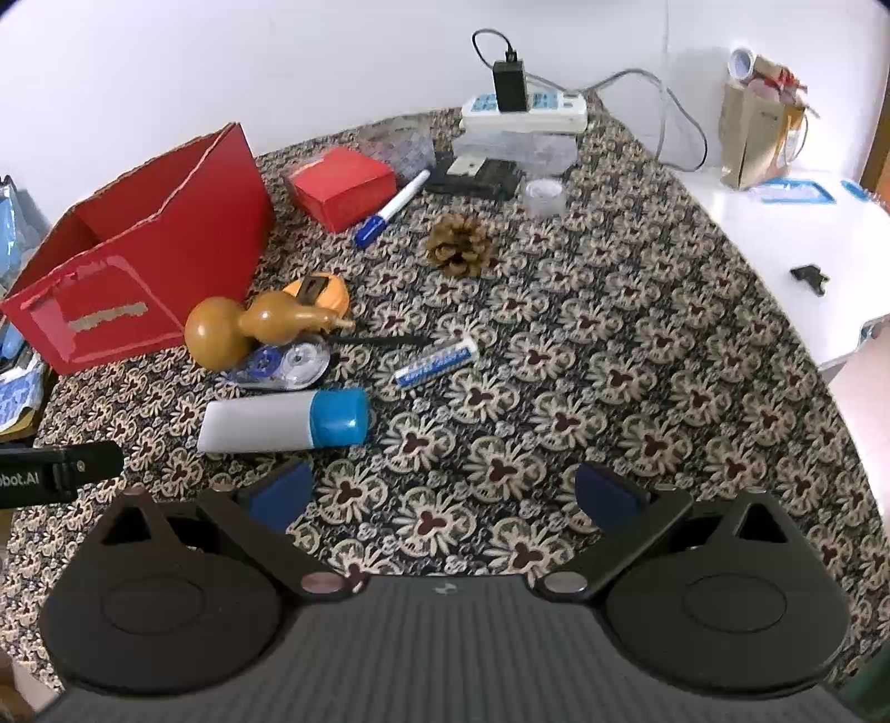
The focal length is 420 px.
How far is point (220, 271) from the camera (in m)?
0.319
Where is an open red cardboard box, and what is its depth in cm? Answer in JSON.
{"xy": [139, 267], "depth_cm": 25.4}
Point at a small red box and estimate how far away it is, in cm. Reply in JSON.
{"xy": [345, 186], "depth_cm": 37.1}
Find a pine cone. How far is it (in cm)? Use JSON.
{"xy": [458, 250], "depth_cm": 30.6}
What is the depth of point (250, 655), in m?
0.038
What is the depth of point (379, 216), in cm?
37.6
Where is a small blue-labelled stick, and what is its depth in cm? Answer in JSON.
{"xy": [437, 362], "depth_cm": 26.3}
